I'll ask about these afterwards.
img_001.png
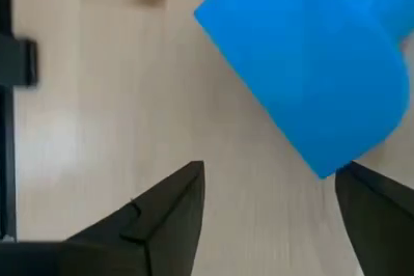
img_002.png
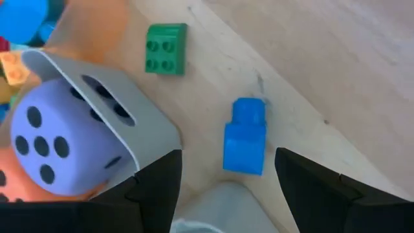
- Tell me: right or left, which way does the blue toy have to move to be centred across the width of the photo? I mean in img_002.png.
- right
